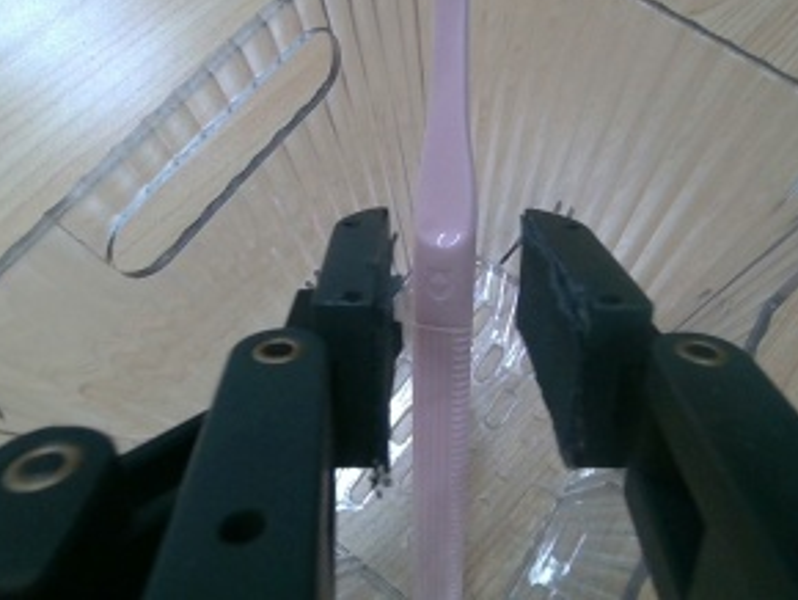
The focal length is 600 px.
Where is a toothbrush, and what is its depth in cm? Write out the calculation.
Pixel: (444, 207)
Opposite edges: (414, 269), (471, 269)
Span in pixels = 471 − 414 = 57 px
Physical span ≈ 1.0 cm
Depth = focal length × physical span ÷ span in pixels = 600 × 1.0 ÷ 57 = 10.5 cm
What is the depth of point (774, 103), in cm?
9.4
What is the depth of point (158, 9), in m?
0.260
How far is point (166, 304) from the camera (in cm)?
19.8
